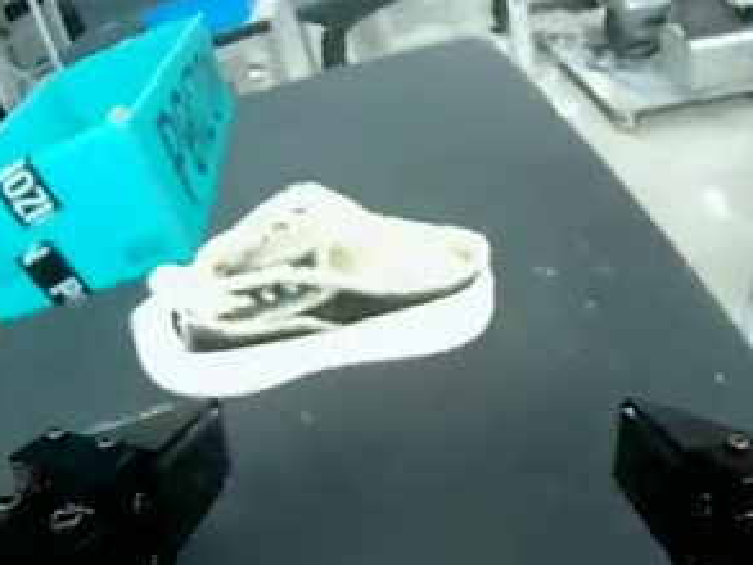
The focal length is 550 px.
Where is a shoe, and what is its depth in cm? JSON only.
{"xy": [319, 283], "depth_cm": 30.9}
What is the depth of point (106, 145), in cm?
40.3
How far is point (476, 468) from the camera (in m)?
0.28
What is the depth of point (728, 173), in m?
1.60
